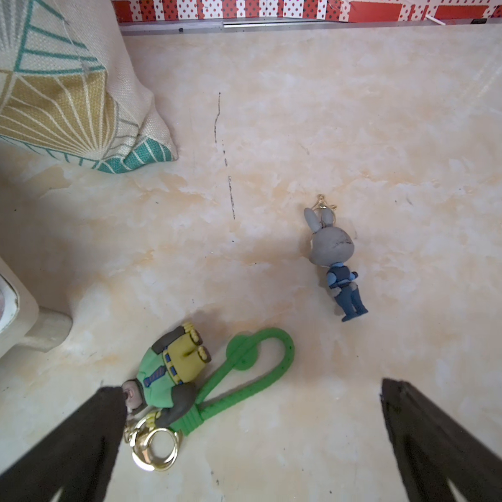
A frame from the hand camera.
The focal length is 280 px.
- Left or right of the gripper: the green figure keychain at <178, 373>?
= left
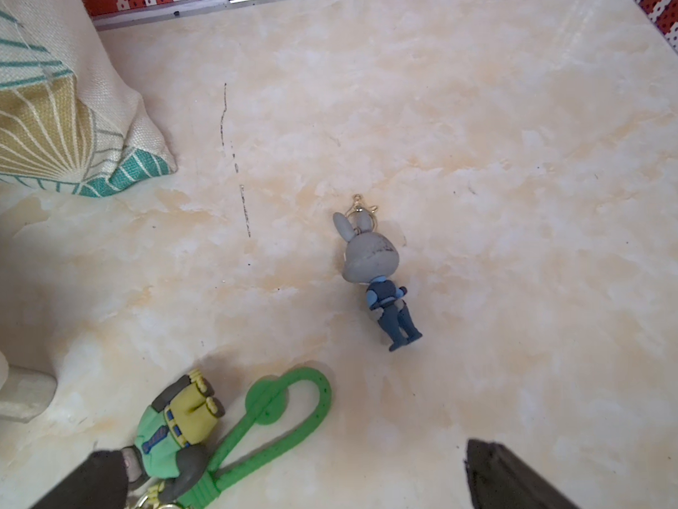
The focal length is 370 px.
- Left or right of the gripper: the grey rabbit at <377, 271>?
= right
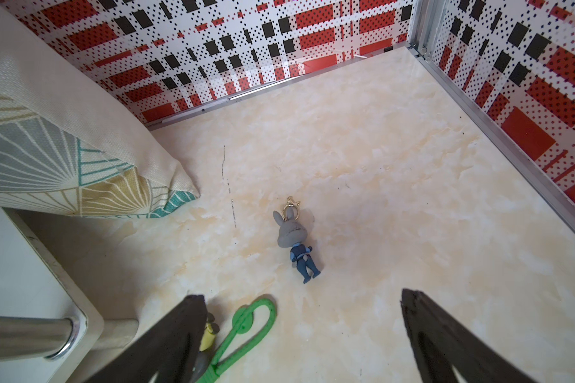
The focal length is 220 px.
- Left or right of the gripper: the green-looped keychain at <252, 318>?
= left
